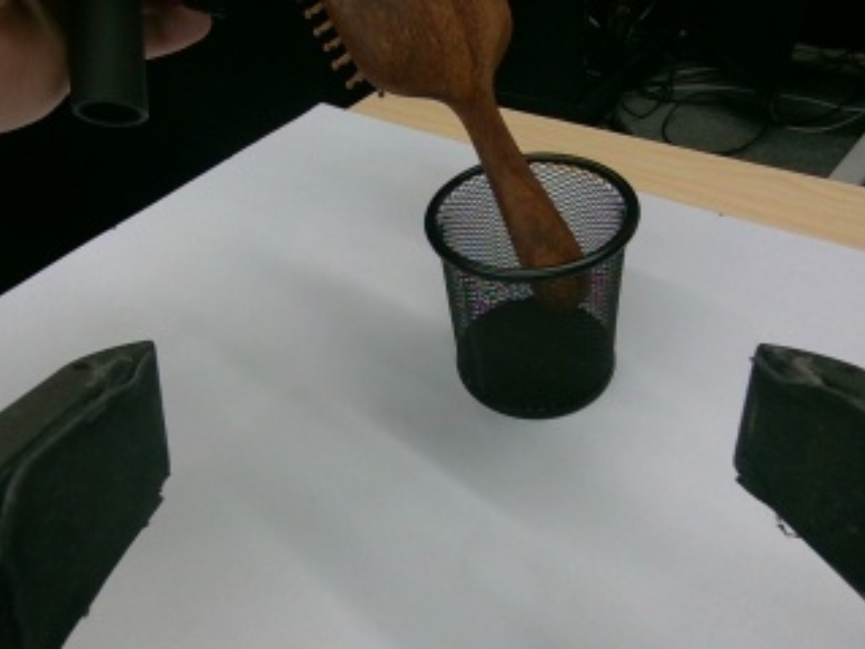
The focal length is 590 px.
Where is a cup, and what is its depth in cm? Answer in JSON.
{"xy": [533, 347], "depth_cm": 25.9}
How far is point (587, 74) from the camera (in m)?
1.64
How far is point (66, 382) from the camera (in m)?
0.07
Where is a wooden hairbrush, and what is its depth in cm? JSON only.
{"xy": [423, 47], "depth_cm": 22.2}
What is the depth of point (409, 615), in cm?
23.8
